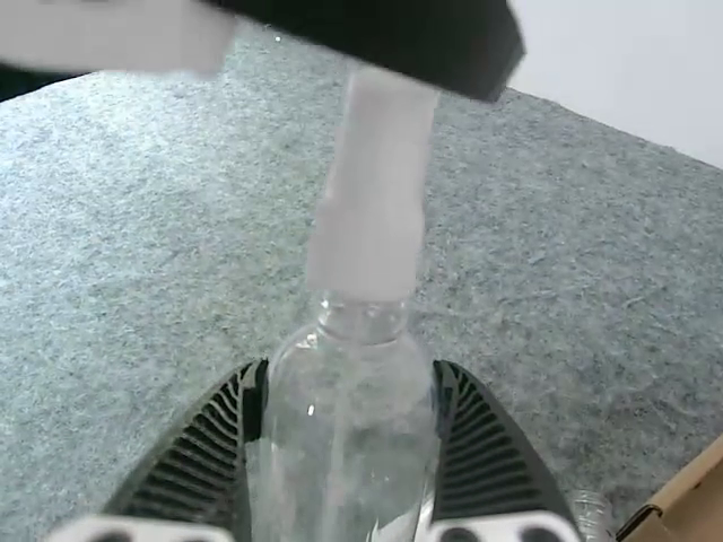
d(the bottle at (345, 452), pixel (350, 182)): 6.7 centimeters
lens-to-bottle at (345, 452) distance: 12.1 centimeters
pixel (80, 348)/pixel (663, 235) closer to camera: pixel (80, 348)
